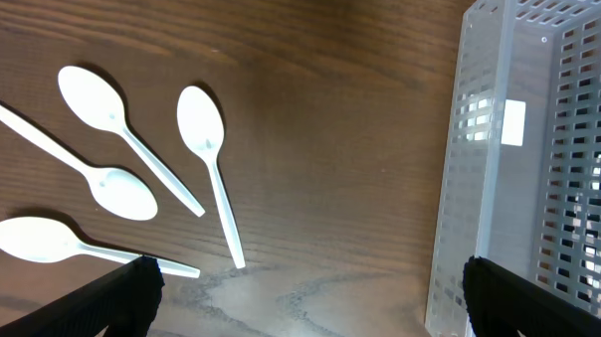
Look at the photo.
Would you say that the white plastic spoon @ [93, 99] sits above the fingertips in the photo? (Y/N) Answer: Y
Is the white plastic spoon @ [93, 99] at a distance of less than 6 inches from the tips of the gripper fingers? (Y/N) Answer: N
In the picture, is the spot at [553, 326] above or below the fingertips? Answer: below
